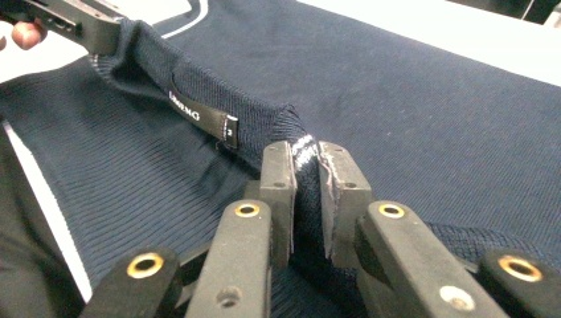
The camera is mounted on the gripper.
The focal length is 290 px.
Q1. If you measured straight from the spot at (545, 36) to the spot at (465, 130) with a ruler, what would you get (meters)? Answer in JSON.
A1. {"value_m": 0.253}

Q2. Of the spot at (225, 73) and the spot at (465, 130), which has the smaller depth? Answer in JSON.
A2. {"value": "spot at (465, 130)"}

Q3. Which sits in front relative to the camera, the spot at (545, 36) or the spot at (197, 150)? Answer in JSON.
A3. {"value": "spot at (197, 150)"}

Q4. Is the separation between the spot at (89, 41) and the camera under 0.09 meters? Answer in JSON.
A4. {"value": false}

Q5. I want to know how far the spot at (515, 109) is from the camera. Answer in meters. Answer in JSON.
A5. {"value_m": 0.219}

